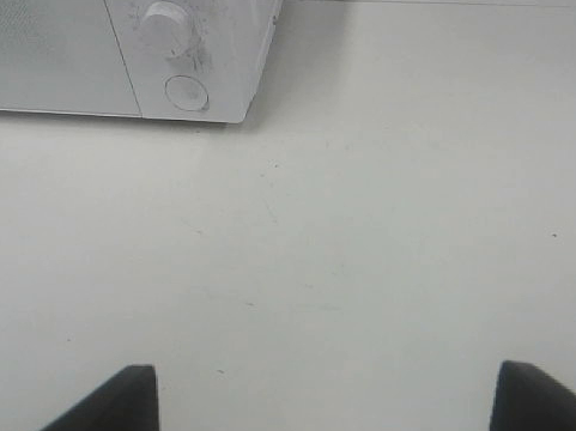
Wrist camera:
the round button at pixel column 185, row 91 depth along approach from fingertips ... 42 cm.
the microwave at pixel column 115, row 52 L/R of the jaws ... Left.
Wrist image vertical direction from the gripper axis for the round button at pixel column 185, row 91 ... Up.
required lateral move for the round button at pixel column 185, row 91 ... Left.
Up or down in image to aim the fingers at the microwave ... Up.
